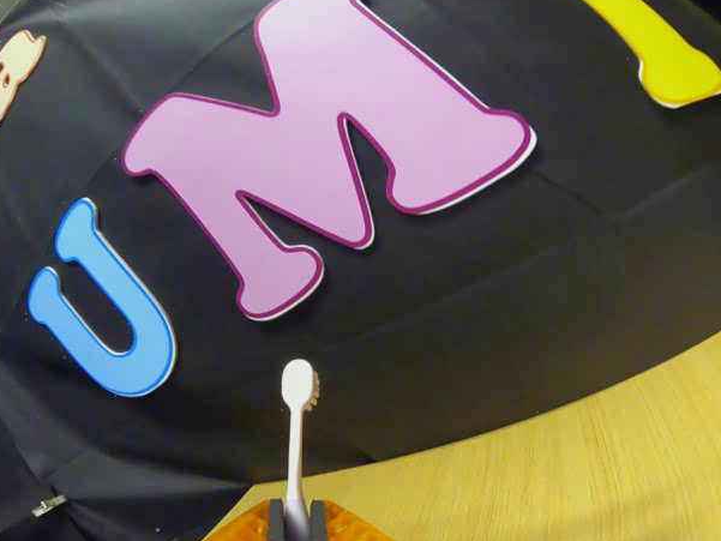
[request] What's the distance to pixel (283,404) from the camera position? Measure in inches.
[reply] Pixel (283,404) lies at roughly 20.1 in from the camera.
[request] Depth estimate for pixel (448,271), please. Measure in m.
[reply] The distance from the camera to pixel (448,271) is 0.407 m.
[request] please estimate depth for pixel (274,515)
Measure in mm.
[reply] In this image, the depth of pixel (274,515) is roughly 103 mm.
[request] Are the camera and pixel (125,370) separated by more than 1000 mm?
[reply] No
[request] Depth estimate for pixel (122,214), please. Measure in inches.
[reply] In camera coordinates, pixel (122,214) has a depth of 17.2 in.
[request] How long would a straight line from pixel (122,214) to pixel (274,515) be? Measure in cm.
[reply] Between pixel (122,214) and pixel (274,515), the distance is 47.6 cm.
